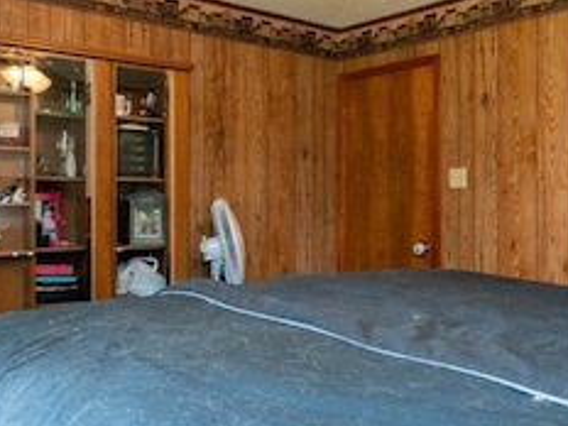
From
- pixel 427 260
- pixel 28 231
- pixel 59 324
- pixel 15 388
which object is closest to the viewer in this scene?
pixel 15 388

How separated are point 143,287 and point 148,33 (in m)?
1.46

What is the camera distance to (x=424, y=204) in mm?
3710

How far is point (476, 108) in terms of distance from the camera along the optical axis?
3438 millimetres

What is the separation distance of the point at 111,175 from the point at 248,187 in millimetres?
1119

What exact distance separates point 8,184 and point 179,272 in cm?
88

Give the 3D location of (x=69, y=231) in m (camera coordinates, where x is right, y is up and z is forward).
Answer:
(-0.99, -0.08, 3.00)

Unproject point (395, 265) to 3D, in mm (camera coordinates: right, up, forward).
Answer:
(716, -328, 3875)

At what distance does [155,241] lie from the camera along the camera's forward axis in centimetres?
317

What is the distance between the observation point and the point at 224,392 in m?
1.05

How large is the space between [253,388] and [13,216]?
218cm

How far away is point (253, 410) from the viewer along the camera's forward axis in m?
0.98

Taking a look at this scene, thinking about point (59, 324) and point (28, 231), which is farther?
point (28, 231)

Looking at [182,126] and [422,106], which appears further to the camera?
[422,106]

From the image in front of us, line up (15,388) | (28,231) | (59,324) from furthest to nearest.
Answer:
(28,231) > (59,324) > (15,388)

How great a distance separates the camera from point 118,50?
10.4 ft

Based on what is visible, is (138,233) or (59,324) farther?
(138,233)

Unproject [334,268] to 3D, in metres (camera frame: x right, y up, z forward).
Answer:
(0.36, -0.37, 4.25)

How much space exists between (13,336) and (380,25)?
10.4ft

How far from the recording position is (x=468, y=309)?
1767 millimetres

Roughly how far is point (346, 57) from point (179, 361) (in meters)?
3.35

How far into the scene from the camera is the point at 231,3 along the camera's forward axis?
370 centimetres

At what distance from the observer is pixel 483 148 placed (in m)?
3.39
